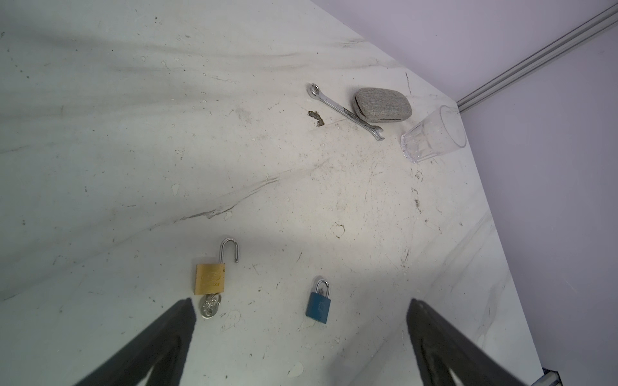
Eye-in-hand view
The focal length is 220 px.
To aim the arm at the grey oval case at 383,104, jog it 6.0 inches to the right and 1.6 inches up.
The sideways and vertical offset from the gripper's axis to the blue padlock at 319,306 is 0.8 inches to the right and 5.1 inches down.
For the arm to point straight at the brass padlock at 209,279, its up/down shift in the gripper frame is 2.7 inches down.
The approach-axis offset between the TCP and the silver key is 2.9 inches.
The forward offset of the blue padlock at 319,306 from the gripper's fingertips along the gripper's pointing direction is 4.0 inches.
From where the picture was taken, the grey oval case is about 15.7 inches away.
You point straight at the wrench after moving 3.1 inches to the right and 1.2 inches up.
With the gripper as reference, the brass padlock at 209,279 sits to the left.
